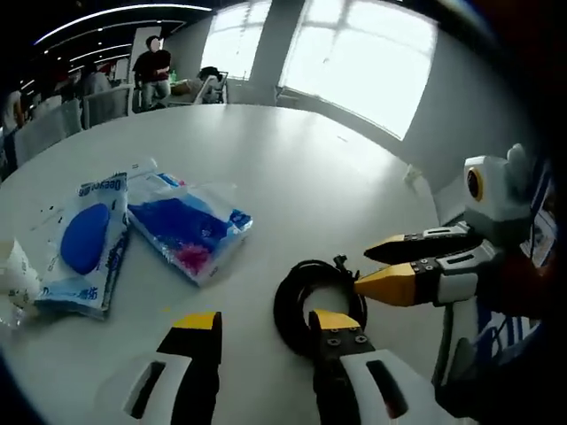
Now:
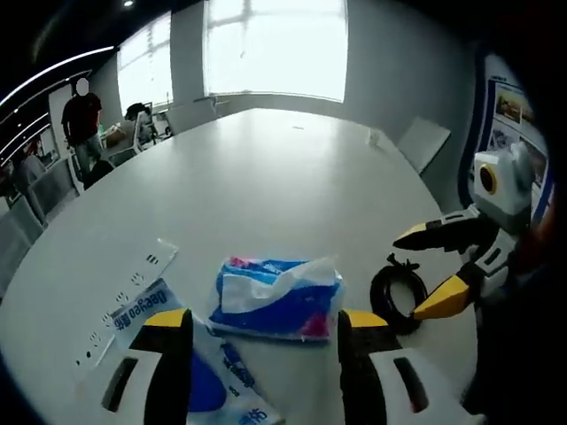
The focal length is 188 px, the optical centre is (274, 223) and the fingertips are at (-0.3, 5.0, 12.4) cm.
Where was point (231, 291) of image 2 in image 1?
[148, 186]
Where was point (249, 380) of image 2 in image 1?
[114, 265]
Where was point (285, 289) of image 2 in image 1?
[174, 195]
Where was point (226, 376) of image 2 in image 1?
[105, 254]
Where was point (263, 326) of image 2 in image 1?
[146, 220]
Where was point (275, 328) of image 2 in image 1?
[153, 230]
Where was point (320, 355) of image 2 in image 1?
[182, 295]
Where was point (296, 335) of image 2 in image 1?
[168, 252]
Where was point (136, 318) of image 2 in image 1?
[93, 191]
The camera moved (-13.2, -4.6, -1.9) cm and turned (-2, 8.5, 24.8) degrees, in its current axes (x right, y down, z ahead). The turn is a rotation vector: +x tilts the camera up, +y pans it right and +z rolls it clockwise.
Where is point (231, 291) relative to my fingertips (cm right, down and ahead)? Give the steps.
In image 1: (148, 186)
Lens distortion: too large to triangulate
Estimated depth ≈ 17.4 cm
Right of the camera ≈ -4.3 cm
Down from the camera ≈ 6.7 cm
Offset = (right, down, depth) - fingertips = (-4.3, 6.7, 17.4) - (-0.3, 5.0, 12.4) = (-4.0, 1.7, 5.0) cm
Between the fingers? no
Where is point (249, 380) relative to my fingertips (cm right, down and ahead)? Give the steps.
In image 1: (114, 265)
Lens distortion: too large to triangulate
Estimated depth ≈ 14.0 cm
Right of the camera ≈ -2.6 cm
Down from the camera ≈ 15.9 cm
Offset = (right, down, depth) - fingertips = (-2.6, 15.9, 14.0) - (-0.3, 5.0, 12.4) = (-2.3, 10.9, 1.6) cm
Between the fingers? no
